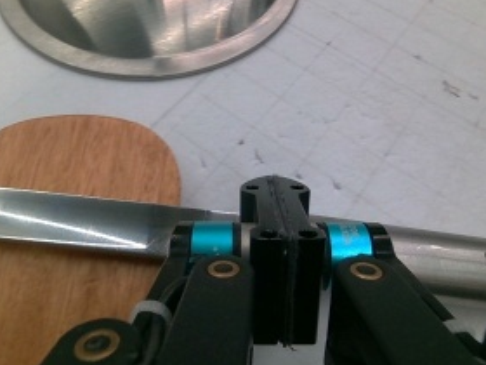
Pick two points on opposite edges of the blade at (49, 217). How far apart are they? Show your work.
True size ≈ 1.5 cm
Endpoints: (48, 241), (52, 193)
Size in pixels = √((52 - 48)² + (241 - 193)²) = 48 px
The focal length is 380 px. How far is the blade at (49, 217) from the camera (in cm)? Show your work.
Depth = focal length × true size / size in pixels = 380 × 1.5 / 48 = 11.9 cm
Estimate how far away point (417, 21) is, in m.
0.180
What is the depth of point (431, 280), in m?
0.098
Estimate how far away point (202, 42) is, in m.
0.164
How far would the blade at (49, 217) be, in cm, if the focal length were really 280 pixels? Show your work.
Depth = focal length × true size / size in pixels = 280 × 1.5 / 48 = 8.8 cm
